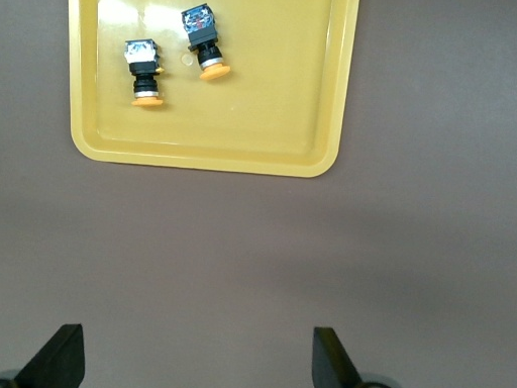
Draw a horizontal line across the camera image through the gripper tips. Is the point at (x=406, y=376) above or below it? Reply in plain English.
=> The point at (x=406, y=376) appears below the gripper tips in the camera image.
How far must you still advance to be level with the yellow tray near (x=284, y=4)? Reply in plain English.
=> 13.2in from the fingertips.
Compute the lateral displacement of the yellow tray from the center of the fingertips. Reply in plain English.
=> 3.2in right to line up with the yellow tray.
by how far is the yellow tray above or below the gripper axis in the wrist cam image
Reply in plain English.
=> You need 9.9in up.
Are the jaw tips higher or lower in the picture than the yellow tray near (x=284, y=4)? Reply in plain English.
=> The jaw tips are lower in the picture.
